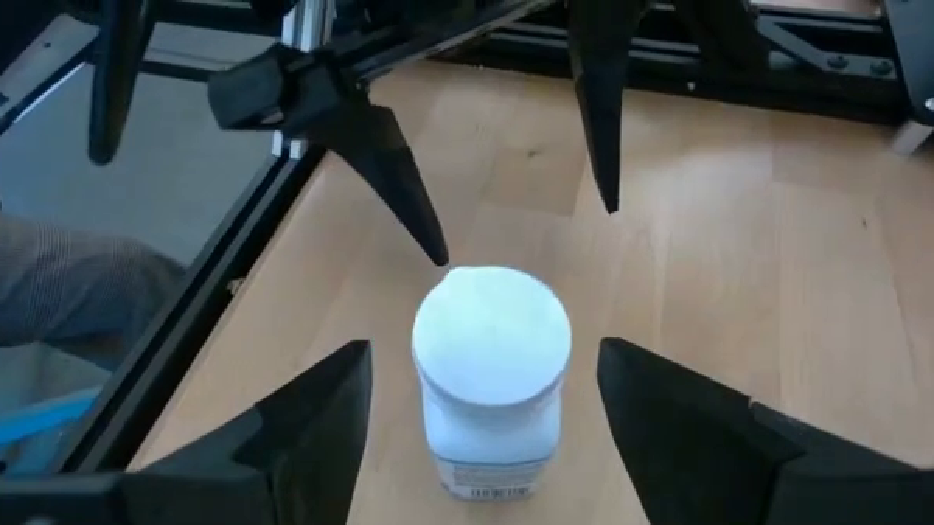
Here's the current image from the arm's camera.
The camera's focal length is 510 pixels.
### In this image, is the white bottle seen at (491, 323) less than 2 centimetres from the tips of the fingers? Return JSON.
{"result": true}

